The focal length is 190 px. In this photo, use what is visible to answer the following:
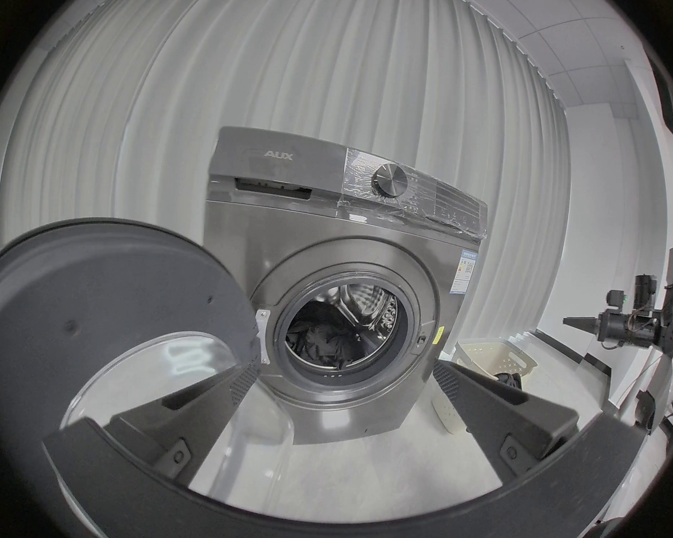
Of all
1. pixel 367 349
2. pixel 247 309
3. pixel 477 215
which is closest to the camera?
pixel 247 309

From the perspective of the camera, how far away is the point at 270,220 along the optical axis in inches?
11.34

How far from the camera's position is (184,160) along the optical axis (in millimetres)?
523

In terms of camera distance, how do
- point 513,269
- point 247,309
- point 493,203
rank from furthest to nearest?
1. point 513,269
2. point 493,203
3. point 247,309

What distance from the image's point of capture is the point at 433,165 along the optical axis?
77.6cm

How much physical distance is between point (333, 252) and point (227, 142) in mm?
258

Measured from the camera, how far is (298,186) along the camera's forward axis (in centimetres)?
27.3

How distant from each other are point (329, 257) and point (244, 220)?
0.520 ft

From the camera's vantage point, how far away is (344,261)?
1.134 ft

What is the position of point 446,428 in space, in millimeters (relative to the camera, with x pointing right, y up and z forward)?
(473, -696, 580)

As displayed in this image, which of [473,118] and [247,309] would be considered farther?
[473,118]

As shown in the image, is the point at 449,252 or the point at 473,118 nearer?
the point at 449,252

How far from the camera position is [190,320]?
146 mm

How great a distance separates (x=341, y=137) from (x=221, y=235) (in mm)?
718

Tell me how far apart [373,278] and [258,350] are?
0.25 metres

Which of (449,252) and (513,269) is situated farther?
(513,269)

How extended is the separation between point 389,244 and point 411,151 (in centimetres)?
64.8

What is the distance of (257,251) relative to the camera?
0.30m

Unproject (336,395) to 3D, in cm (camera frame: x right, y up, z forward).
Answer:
(-0.1, -33.4, 43.9)

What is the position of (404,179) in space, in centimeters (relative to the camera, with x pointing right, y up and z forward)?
(12.1, 16.1, 30.4)

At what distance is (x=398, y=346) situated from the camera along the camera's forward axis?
0.46 metres

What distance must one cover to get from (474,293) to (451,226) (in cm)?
90.7

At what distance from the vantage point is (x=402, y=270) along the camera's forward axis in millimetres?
378
